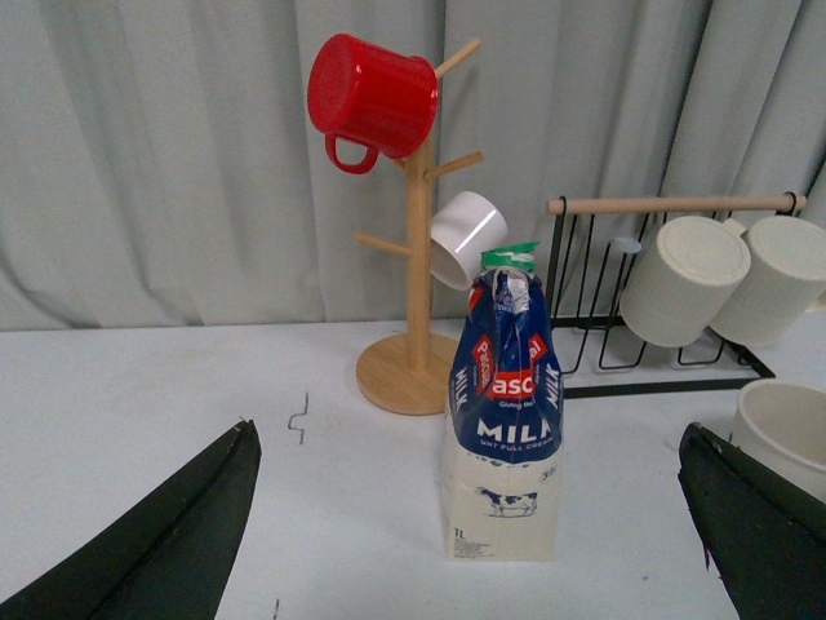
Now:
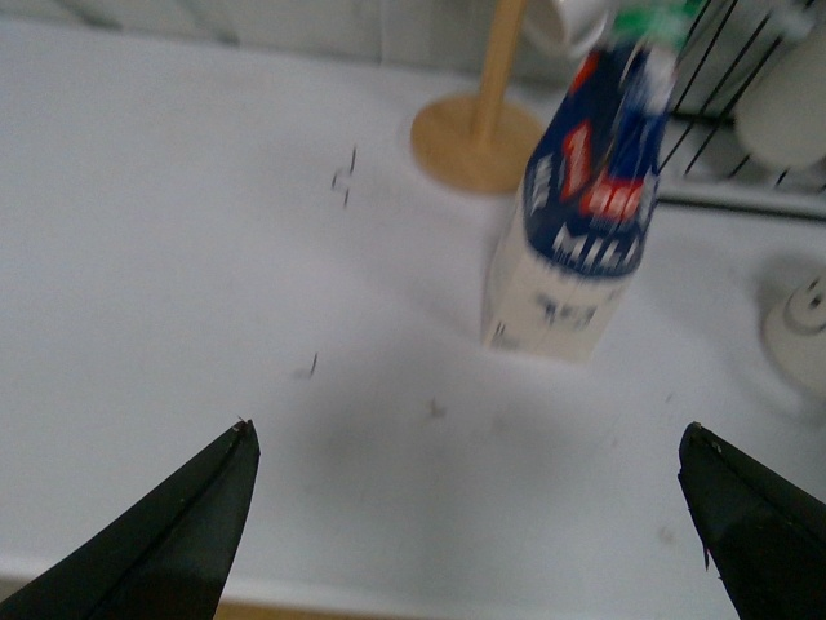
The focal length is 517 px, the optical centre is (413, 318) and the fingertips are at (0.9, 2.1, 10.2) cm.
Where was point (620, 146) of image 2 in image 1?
[502, 346]
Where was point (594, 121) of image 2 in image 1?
[489, 333]
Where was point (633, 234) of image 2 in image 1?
[540, 414]
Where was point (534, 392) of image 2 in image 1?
[507, 599]
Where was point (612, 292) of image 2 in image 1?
[544, 473]
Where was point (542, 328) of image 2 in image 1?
[496, 526]
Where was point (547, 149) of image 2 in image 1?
[462, 362]
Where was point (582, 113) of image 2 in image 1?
[480, 329]
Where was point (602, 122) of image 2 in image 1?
[493, 332]
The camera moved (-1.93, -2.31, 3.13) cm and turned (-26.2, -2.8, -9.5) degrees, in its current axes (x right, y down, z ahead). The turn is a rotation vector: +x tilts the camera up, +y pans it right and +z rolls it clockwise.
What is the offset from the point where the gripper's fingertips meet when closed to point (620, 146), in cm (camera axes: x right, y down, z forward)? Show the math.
In image 1: (502, 346)
Lens distortion: small
Corrected for the turn = (502, 346) rotated by (26.2, 2.8, 9.5) degrees = (551, 116)
Disparity in x = 551 − 620 = -69 px
Pixels from centre = 551 − 413 = 138 px
Depth = (focal length × move right − pixels from centre × move ahead) ÷ disparity = (517 × (-1.93) − 138 × 3.13) ÷ (-69) = (-997.81 − 431.94) ÷ (-69) = -1429.75 ÷ (-69) = 20.7 cm
Right of the camera = (x − centre x) × depth ÷ focal length = (620 − 413) × 20.7 ÷ 517 = 8.3 cm
Down from the camera = (y − centre y) × depth ÷ focal length = (146 − 318) × 20.7 ÷ 517 = -6.9 cm
Offset = (right, down, depth) − fingertips = (8.3, -6.9, 20.7) − (0.9, 2.1, 10.2) = (7.4, -9.0, 10.5) cm
Between the fingers? no
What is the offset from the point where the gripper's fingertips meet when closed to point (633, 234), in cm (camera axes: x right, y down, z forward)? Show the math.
In image 1: (540, 414)
Lens distortion: small
Corrected for the turn = (540, 414) rotated by (26.2, 2.8, 9.5) degrees = (571, 197)
Disparity in x = 571 − 633 = -62 px
Pixels from centre = 571 − 413 = 158 px
Depth = (focal length × move right − pixels from centre × move ahead) ÷ disparity = (517 × (-1.93) − 158 × 3.13) ÷ (-62) = (-997.81 − 494.54) ÷ (-62) = -1492.35 ÷ (-62) = 24.1 cm
Right of the camera = (x − centre x) × depth ÷ focal length = (633 − 413) × 24.1 ÷ 517 = 10.3 cm
Down from the camera = (y − centre y) × depth ÷ focal length = (234 − 318) × 24.1 ÷ 517 = -3.9 cm
Offset = (right, down, depth) − fingertips = (10.3, -3.9, 24.1) − (0.9, 2.1, 10.2) = (9.4, -6.0, 13.9) cm
Between the fingers? no
